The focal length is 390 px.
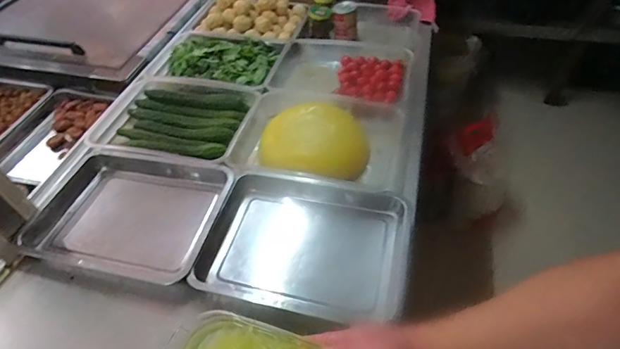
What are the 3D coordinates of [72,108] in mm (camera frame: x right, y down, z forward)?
(-673, -187, 1114)

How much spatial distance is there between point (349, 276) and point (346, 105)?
1.468 ft

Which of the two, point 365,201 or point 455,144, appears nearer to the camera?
point 365,201

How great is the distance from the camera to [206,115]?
37.44 inches

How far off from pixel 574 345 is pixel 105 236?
0.764m

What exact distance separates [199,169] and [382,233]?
0.399 metres

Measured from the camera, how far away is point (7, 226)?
2.314 feet

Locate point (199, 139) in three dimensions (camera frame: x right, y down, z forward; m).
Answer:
(-0.250, -0.079, 0.889)

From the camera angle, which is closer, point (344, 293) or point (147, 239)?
point (344, 293)

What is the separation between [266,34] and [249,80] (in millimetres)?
204

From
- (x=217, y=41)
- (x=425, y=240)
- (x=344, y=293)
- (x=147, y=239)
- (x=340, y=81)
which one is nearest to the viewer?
(x=344, y=293)

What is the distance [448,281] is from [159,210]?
1186 mm

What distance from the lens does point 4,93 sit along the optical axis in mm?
1175

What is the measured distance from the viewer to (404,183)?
798 millimetres

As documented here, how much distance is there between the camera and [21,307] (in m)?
0.690

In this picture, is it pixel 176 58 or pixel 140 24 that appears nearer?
pixel 176 58

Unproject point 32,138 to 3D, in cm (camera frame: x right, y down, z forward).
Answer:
(-77.1, -10.1, 108.8)

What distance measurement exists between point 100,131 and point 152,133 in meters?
0.129

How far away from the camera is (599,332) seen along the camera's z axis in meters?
0.363

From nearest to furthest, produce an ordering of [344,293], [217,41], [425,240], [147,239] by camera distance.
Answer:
1. [344,293]
2. [147,239]
3. [217,41]
4. [425,240]

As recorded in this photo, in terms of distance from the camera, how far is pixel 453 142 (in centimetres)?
158.3

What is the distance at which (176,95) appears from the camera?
3.292ft

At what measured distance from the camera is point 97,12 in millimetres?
1680
